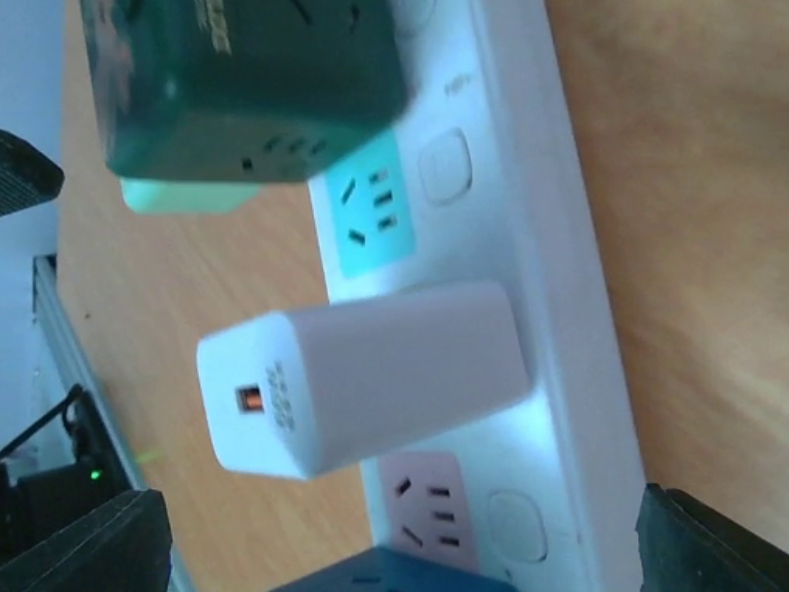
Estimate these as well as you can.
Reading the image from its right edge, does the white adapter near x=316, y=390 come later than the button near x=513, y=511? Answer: Yes.
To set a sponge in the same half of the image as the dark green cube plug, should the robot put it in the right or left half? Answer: Left.
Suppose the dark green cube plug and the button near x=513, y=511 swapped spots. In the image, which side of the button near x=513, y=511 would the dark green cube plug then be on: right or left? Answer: Right.
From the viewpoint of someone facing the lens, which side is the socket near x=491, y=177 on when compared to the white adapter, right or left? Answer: Left.
